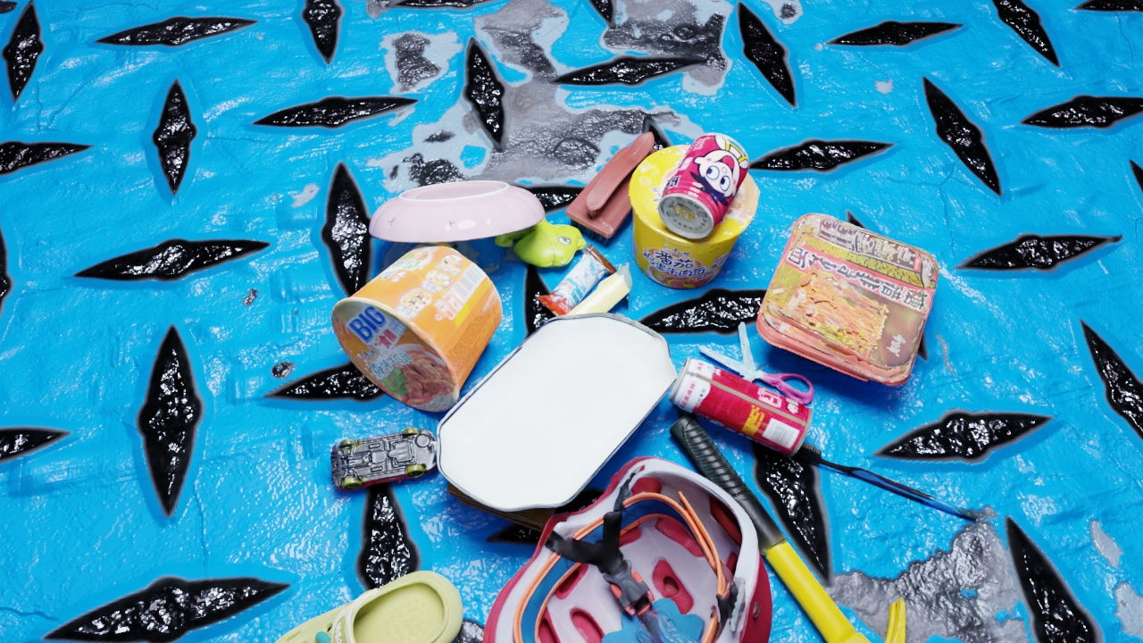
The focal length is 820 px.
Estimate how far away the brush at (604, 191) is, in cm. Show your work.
Edge pixels: (650, 131), (572, 220)
Actual span across the line of sight ≈ 14.1 cm
Span in pixels = sqrt((650 - 572)^2 + (220 - 131)^2) = 118 px
Distance = focal length * actual span / span in pixels = 820 * 14.1 / 118 = 98.0 cm
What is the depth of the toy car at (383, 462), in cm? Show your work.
Edge pixels: (330, 468), (436, 450)
Actual span across the line of sight ≈ 10.6 cm
Span in pixels = sqrt((436 - 330)^2 + (468 - 450)^2) = 108 px
Distance = focal length * actual span / span in pixels = 820 * 10.6 / 108 = 80.5 cm
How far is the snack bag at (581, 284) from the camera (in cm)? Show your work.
Edge pixels: (603, 256), (550, 310)
Actual span across the line of sight ≈ 8.5 cm
Span in pixels = sqrt((603 - 550)^2 + (310 - 256)^2) = 76 px
Distance = focal length * actual span / span in pixels = 820 * 8.5 / 76 = 91.7 cm
